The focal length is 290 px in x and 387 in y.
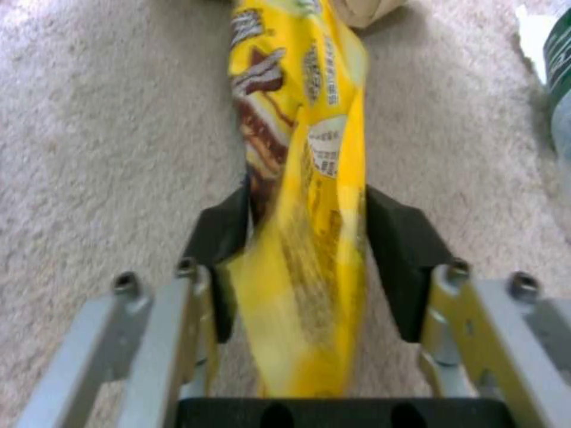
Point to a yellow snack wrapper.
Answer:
[303,196]

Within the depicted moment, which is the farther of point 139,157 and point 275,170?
point 139,157

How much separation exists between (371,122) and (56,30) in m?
0.210

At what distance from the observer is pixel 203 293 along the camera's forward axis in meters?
0.079

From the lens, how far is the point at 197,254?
87 millimetres

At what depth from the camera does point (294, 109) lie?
0.400ft

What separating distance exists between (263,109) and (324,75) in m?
0.027

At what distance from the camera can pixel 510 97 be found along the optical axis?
20.4 centimetres

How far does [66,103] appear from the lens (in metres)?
0.162

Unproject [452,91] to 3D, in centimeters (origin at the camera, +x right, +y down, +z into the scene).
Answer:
(11.7, -6.5, 20.1)

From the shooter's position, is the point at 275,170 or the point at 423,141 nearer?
the point at 275,170

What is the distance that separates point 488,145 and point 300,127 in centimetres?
13.9

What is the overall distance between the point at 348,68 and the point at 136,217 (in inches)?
4.40

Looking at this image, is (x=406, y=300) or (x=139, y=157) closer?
(x=406, y=300)

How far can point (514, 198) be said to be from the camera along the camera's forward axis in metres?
0.166

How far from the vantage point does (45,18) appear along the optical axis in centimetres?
19.1

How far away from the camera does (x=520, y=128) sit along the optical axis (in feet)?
0.626

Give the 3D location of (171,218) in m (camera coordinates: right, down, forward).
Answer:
(-0.055, 0.001, 0.139)
